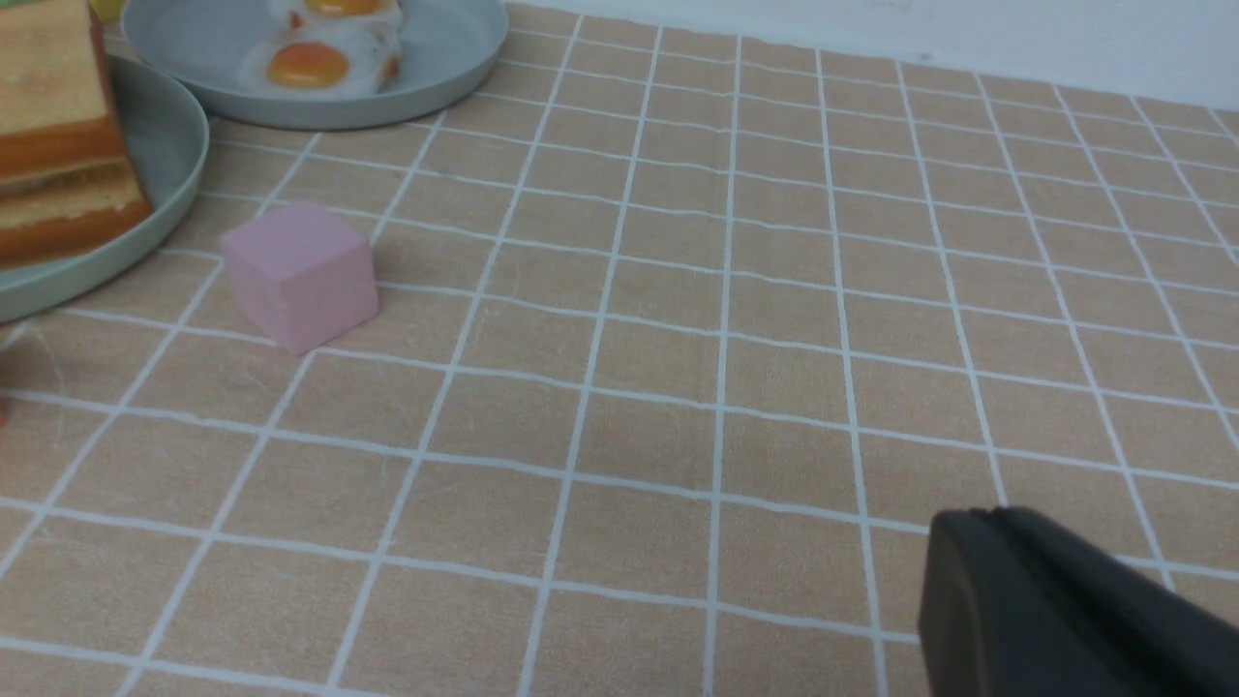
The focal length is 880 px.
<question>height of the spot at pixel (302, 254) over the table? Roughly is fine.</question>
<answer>Its height is 34 millimetres.</answer>
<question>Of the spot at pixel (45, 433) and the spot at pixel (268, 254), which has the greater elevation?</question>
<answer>It's the spot at pixel (268, 254).</answer>
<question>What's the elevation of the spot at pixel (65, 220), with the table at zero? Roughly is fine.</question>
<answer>Its height is 18 millimetres.</answer>
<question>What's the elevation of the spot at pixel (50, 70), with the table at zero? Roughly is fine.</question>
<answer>It's 49 millimetres up.</answer>
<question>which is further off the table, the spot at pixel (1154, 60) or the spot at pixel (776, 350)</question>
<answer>It's the spot at pixel (1154, 60).</answer>
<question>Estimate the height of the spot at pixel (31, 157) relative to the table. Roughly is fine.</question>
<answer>Its height is 41 millimetres.</answer>
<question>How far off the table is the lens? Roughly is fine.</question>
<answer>It's 221 millimetres up.</answer>
